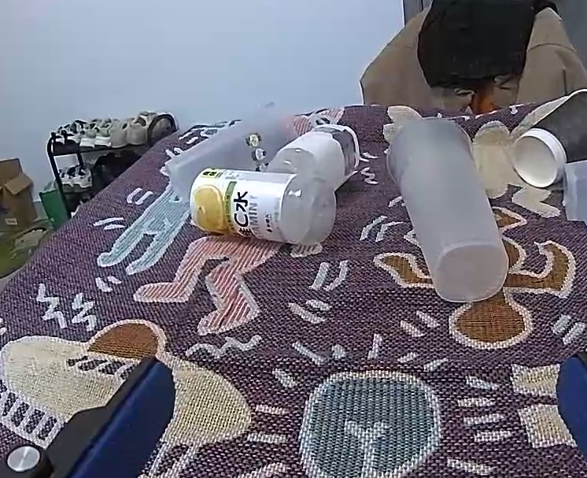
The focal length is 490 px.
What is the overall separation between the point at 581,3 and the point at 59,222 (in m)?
2.573

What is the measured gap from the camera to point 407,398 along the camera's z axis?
270 millimetres

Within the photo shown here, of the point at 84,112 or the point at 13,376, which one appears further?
the point at 84,112

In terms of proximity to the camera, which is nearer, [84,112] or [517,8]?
[517,8]

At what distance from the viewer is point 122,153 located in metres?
2.097

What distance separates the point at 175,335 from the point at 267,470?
14.4cm

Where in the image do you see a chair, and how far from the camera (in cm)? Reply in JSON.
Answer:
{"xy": [482, 57], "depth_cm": 97.7}

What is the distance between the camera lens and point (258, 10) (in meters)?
1.780

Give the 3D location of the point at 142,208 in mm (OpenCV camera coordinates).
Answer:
(-184, -35, 565)

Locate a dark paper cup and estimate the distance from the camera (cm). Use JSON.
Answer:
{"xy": [569, 136], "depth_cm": 44.3}

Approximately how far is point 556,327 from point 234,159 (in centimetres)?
39.8

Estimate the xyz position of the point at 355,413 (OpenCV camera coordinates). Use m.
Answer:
(0.034, 0.102, 0.269)

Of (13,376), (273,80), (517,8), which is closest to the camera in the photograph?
(13,376)

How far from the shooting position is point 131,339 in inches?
14.07

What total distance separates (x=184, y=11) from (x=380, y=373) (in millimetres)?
1928

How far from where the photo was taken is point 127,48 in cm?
197.0

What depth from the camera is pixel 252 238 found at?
466 millimetres

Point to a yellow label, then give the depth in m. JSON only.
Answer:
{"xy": [266, 207], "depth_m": 0.418}

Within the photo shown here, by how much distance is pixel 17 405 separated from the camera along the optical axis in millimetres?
305

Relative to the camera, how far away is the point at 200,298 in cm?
39.0

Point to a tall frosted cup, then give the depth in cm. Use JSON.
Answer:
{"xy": [447, 211], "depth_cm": 34.7}
